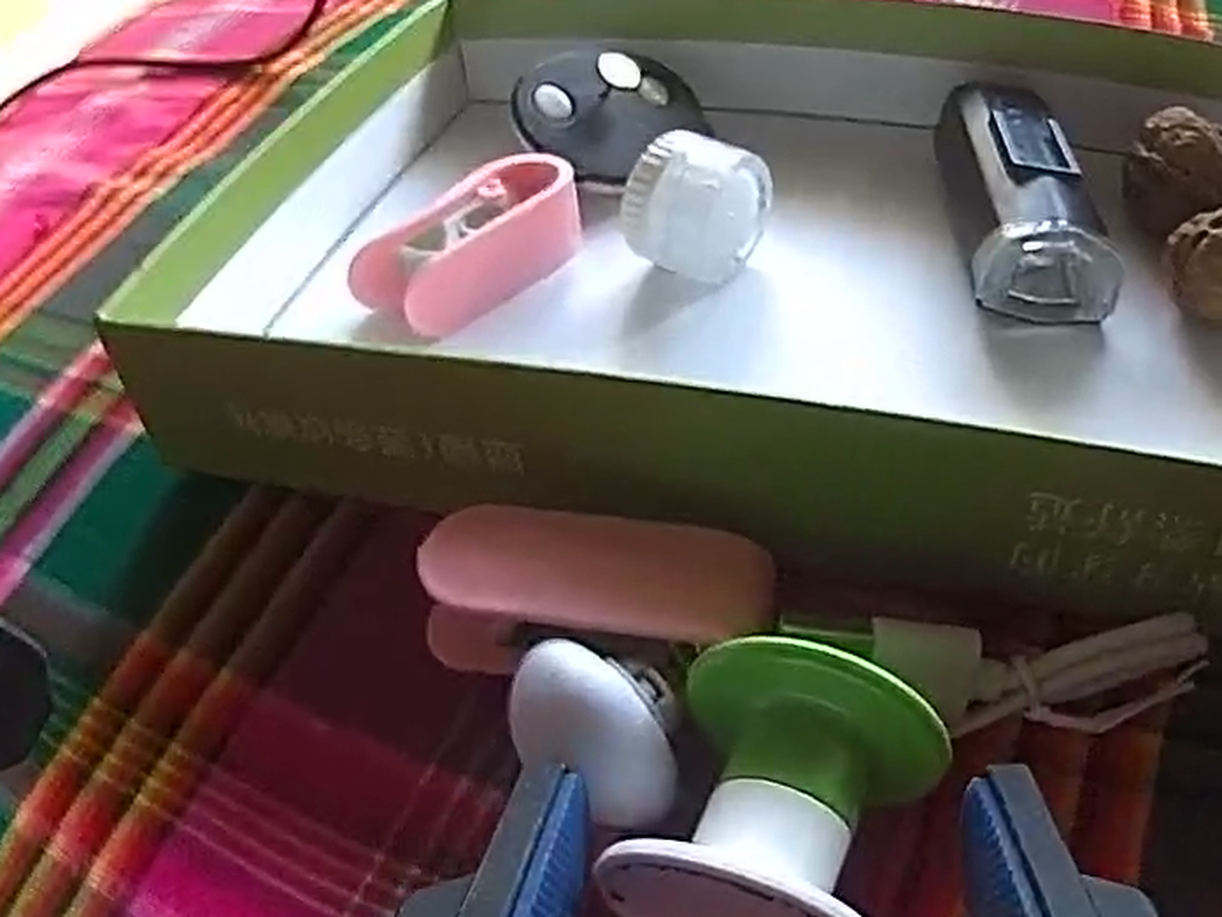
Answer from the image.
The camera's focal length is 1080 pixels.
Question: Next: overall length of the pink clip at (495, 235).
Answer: It measures roughly 0.048 m.

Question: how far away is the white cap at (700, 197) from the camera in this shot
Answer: I'd say 0.196 m.

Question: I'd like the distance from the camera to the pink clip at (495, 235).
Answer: About 0.198 m from the camera.

